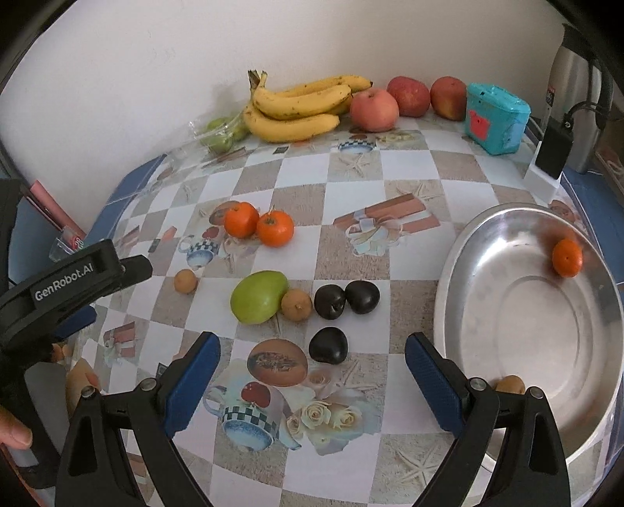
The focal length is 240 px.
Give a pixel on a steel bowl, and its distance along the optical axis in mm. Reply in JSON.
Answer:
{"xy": [507, 335], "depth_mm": 140}

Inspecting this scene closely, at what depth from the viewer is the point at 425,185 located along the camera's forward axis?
23.0 cm

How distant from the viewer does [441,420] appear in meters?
0.066

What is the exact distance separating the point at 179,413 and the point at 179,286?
0.194m

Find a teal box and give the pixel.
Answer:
(495, 119)

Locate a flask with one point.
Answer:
(573, 98)

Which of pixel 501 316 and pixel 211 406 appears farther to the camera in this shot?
pixel 211 406

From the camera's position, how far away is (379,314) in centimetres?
18.2

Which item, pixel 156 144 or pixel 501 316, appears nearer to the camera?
pixel 501 316

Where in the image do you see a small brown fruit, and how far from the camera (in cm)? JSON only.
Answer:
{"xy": [296, 305], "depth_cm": 18.1}

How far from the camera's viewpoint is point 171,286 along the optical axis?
259 mm

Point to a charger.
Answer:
[552,156]

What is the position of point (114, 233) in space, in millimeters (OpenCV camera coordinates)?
(-436, -78, 394)

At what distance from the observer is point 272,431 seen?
0.155m

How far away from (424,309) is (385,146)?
220mm

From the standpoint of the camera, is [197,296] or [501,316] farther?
[197,296]

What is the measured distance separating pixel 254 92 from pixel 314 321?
1.237 feet

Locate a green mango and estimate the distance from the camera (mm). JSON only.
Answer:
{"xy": [259, 297], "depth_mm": 181}

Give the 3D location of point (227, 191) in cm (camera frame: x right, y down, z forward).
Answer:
(-12.0, -11.1, 31.6)

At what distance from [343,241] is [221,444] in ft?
0.716

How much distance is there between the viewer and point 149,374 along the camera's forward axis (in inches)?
8.04

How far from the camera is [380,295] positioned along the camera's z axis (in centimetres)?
18.9

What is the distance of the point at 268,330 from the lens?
20.0cm
